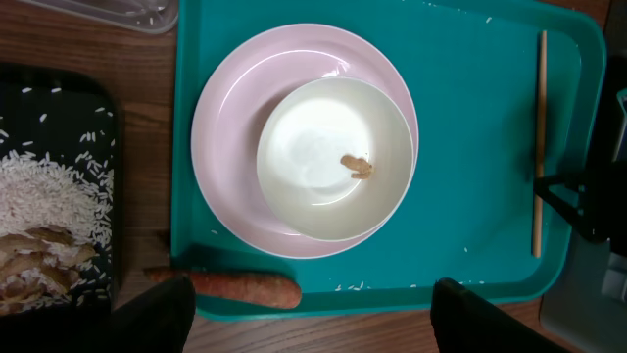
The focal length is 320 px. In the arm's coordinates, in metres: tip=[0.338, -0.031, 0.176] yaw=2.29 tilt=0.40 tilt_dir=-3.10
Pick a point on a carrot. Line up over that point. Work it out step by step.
Carrot: at (265, 289)
Where the gripper would land: (260, 192)
Offset right in the image ≈ 0.003 m
Offset up in the image ≈ -0.081 m
Image right, in the arm's axes = (cos(yaw), sin(yaw)) = (cos(2.29), sin(2.29)) = (-0.659, 0.752)
Image up, in the arm's axes = (-sin(yaw), cos(yaw)) = (-0.752, -0.659)
Move = offset right * image right + offset up * image up = 0.003 * (-0.659, 0.752) + (-0.081) * (-0.752, -0.659) = (0.059, 0.056) m
New position = tip + move = (0.338, -0.031) + (0.059, 0.056) = (0.397, 0.025) m
Distance to move = sqrt(0.059^2 + 0.056^2) = 0.081 m
Lined up to begin with (within 0.02 m)? 0.081 >= 0.02, so no
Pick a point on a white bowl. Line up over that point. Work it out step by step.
White bowl: at (336, 119)
Where the gripper would land: (260, 192)
Offset right in the image ≈ 0.066 m
Offset up in the image ≈ 0.058 m
Image right, in the arm's axes = (cos(yaw), sin(yaw)) = (cos(2.29), sin(2.29)) = (-0.659, 0.752)
Image up, in the arm's axes = (-sin(yaw), cos(yaw)) = (-0.752, -0.659)
Move = offset right * image right + offset up * image up = 0.066 * (-0.659, 0.752) + 0.058 * (-0.752, -0.659) = (-0.087, 0.011) m
New position = tip + move = (0.338, -0.031) + (-0.087, 0.011) = (0.251, -0.020) m
Distance to move = sqrt((-0.087)^2 + 0.011^2) = 0.088 m
Lined up to begin with (within 0.02 m)? 0.088 >= 0.02, so no
